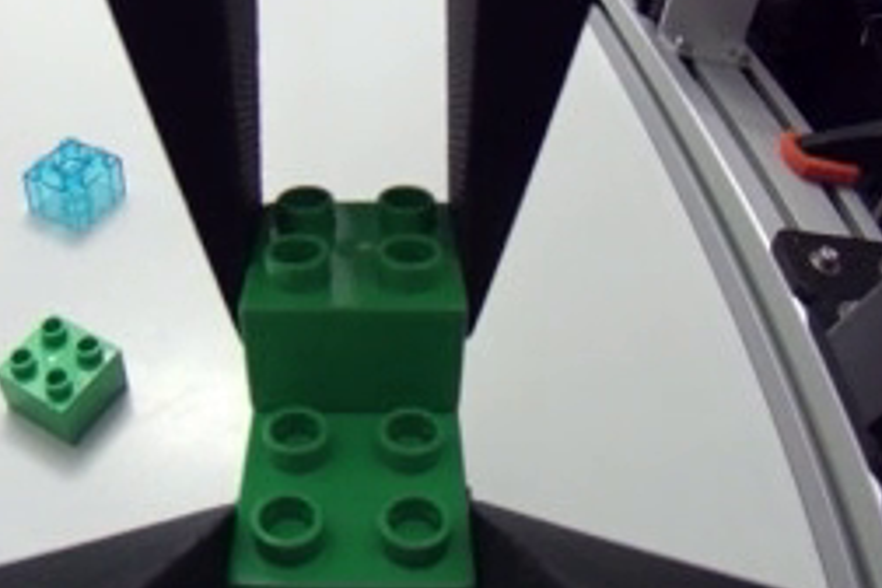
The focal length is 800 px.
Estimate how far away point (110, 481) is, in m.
0.242
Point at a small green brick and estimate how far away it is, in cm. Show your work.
Pixel: (64, 372)
Endpoints: (22, 341), (103, 414)
Size in the image = √((103 - 22)² + (414 - 341)²) = 109 px
Actual size ≈ 3.6 cm
Depth = focal length · actual size / size in the image = 800 · 3.6 / 109 = 26.4 cm
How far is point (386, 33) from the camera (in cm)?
46.4
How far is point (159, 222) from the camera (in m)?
0.329
